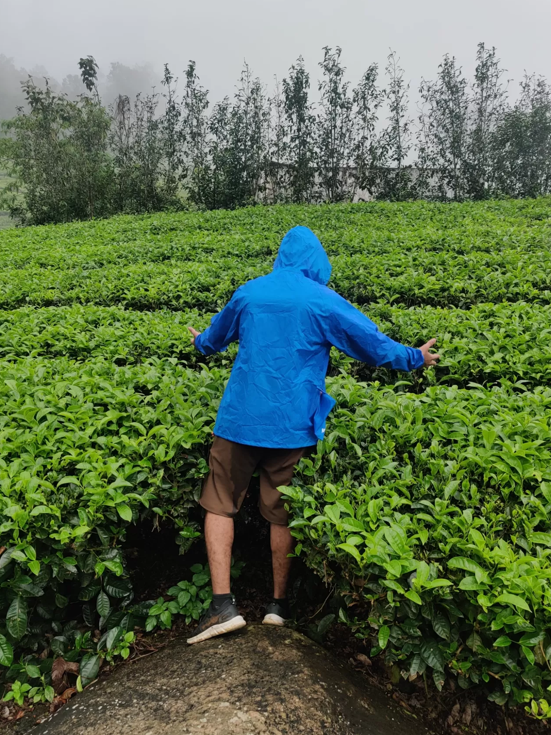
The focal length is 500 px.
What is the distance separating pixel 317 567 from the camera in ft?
6.18

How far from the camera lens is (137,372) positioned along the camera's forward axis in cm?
322

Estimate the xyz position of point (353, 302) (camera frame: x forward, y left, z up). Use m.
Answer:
(5.35, -0.84, 0.70)

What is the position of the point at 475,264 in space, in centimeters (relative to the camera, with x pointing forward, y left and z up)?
(558, -226, 117)

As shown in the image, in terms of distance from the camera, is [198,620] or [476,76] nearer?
[198,620]

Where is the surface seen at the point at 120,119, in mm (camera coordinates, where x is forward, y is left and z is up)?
(21007, 6557, 10502)

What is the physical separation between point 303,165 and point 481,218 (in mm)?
10528

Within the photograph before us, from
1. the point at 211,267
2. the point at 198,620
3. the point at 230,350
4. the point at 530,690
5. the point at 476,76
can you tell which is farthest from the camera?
the point at 476,76

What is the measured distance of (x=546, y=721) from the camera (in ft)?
5.57

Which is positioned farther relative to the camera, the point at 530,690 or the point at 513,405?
the point at 513,405

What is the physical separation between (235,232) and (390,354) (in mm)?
8107

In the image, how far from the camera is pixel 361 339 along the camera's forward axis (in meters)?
2.24

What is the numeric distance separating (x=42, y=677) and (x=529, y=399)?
245 cm

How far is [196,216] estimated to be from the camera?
1275 centimetres

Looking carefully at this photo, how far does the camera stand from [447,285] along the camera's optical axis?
5116 millimetres

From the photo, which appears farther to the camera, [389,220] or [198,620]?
[389,220]

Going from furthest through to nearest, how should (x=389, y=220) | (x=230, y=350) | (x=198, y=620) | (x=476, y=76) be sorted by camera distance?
(x=476, y=76), (x=389, y=220), (x=230, y=350), (x=198, y=620)

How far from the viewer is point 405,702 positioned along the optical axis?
1.84 metres

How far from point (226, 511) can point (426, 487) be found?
0.84m

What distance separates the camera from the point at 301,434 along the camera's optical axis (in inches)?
82.7

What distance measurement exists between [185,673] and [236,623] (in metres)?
0.27

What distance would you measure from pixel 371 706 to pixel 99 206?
20.2m

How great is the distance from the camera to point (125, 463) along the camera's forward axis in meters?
2.17
